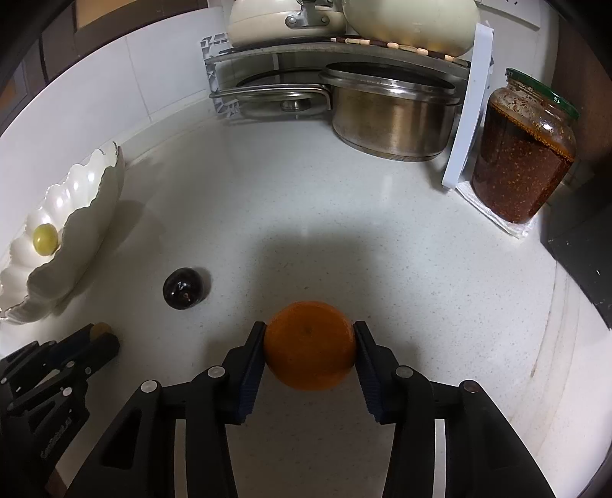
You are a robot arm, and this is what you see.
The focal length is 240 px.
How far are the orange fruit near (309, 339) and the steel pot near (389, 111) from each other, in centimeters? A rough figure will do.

22 centimeters

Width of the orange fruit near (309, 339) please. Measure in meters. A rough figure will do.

0.04 meters

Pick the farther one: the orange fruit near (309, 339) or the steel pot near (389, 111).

the steel pot

